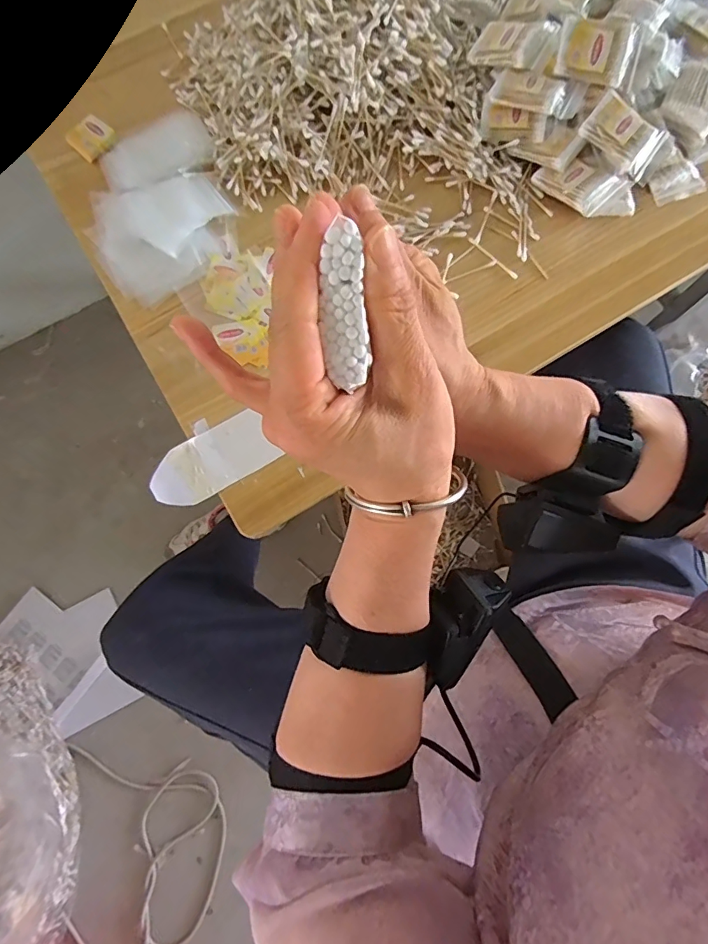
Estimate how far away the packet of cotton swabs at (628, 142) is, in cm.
53.4
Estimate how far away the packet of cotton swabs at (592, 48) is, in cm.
51.8
